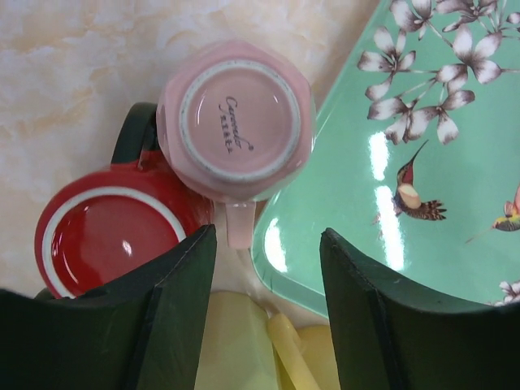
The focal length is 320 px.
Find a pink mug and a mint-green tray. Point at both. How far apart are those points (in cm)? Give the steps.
Pink mug: pixel (237, 111), depth: about 12.5 cm
Mint-green tray: pixel (466, 166), depth: about 25.4 cm
Offset across the image: about 17.4 cm
Depth offset = 25.4 - 12.5 = 12.9 cm
Straight-line distance = sqrt(offset across the image^2 + depth offset^2) = sqrt(17.4^2 + 12.9^2) = 21.7 cm
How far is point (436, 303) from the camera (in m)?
0.06
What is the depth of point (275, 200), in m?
0.24
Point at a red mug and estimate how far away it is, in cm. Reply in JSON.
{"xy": [118, 217], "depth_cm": 15.1}
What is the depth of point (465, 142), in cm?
25.0
